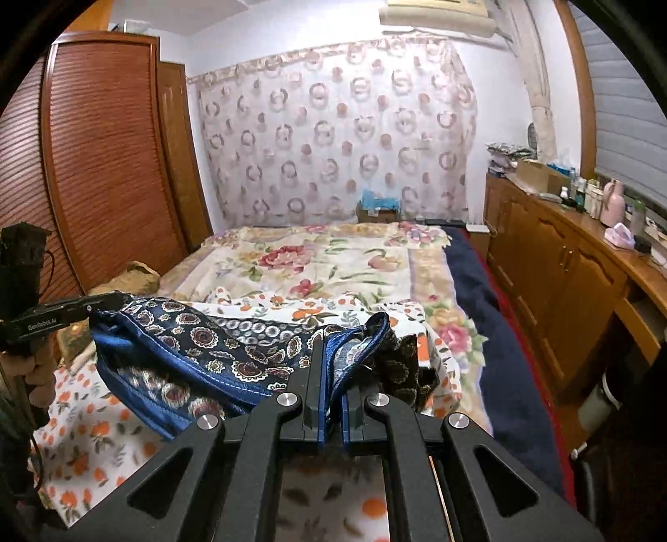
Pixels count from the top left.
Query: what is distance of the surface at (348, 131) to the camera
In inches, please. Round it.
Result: The surface at (348, 131) sits 66 inches from the camera.
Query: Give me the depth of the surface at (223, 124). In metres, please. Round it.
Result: The distance from the camera to the surface at (223, 124) is 1.73 metres.
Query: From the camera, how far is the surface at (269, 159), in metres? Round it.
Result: From the lens, the surface at (269, 159) is about 1.87 metres away.
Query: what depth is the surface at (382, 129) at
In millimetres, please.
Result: The surface at (382, 129) has a depth from the camera of 1628 millimetres.
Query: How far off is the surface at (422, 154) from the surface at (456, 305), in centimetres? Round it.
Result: A straight line from the surface at (456, 305) to the surface at (422, 154) would be 140 centimetres long.
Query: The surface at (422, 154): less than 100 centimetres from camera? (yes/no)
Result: no
